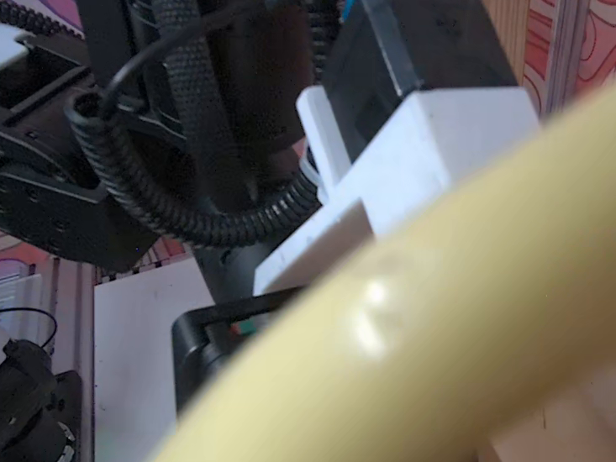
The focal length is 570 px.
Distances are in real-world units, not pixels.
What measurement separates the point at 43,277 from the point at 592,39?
812 millimetres

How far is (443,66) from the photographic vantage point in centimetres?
11.7

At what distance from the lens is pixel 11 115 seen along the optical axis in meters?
0.255

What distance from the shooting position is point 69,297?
786mm

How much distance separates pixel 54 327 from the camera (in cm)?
74.8

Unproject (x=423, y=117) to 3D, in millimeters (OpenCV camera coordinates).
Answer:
(23, -21, 111)

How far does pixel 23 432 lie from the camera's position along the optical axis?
1.796 feet

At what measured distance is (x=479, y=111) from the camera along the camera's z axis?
116 millimetres

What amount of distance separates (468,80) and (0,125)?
19.7 centimetres

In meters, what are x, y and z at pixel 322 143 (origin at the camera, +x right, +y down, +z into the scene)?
(0.005, -0.019, 0.140)

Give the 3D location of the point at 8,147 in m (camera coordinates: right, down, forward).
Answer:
(-0.110, -0.028, 0.251)

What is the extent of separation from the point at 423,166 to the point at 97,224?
0.168 m

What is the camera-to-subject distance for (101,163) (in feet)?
0.634

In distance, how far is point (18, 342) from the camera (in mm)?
539

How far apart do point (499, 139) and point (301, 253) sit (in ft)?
0.207

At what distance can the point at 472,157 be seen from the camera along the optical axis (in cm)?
11.0

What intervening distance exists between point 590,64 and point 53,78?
0.762 metres
